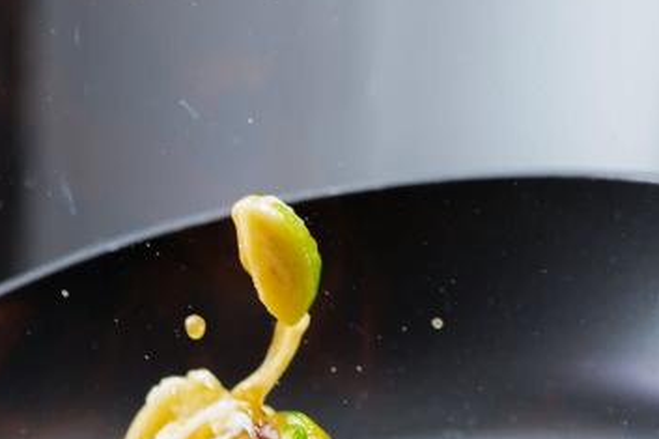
What's the span of the green vegetable piece seen at (277, 256) along its longest direction?
(A) 11 centimetres
(B) 6 centimetres
(C) 3 centimetres
(C) 3 centimetres
Where along the depth axis is the frying pan seen at (531, 436), counting from the camera?
(A) 41 centimetres
(B) 88 centimetres
(B) 88 centimetres
how far the frying pan seen at (531, 436) from the green vegetable piece seen at (277, 256)
(A) 21 centimetres
(B) 5 centimetres
(C) 11 centimetres
(C) 11 centimetres
Does the green vegetable piece seen at (277, 256) measure less than 3 centimetres from side to side?
(A) No
(B) Yes
(B) Yes
